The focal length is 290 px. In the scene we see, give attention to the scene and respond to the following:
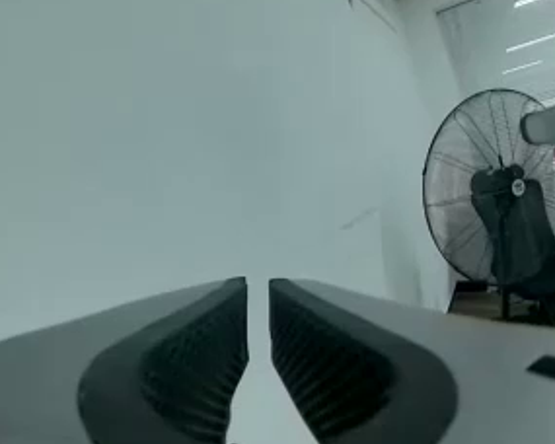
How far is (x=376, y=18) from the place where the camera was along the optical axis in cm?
138.8

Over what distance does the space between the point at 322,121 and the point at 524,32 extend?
2231 millimetres

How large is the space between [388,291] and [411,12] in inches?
86.72

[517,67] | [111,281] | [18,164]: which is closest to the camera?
[18,164]

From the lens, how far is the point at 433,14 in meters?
1.821

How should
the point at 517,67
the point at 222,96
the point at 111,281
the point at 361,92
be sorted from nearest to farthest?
the point at 111,281 → the point at 222,96 → the point at 361,92 → the point at 517,67

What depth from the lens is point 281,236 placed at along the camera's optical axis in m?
0.647

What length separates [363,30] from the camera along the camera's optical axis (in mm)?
1182

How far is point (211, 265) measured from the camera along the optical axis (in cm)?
50.6

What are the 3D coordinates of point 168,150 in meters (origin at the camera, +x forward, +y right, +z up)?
(0.437, -0.173, 0.107)

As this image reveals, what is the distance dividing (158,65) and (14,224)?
0.323 m

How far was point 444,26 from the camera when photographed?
184.6 centimetres

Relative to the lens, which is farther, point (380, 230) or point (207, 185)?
point (380, 230)

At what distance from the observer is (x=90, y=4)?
307 millimetres

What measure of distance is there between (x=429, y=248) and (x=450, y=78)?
4.520 ft

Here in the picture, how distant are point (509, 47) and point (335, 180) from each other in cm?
217.0

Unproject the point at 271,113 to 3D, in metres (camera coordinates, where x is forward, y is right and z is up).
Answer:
(0.635, -0.012, 0.243)

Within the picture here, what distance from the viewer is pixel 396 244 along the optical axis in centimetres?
117.3

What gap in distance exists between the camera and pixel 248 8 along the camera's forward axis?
0.582 m

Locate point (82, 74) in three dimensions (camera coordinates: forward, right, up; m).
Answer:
(0.320, -0.272, 0.188)

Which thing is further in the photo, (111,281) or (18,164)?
(111,281)

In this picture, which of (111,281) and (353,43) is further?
(353,43)

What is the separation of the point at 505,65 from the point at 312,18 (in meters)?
1.964
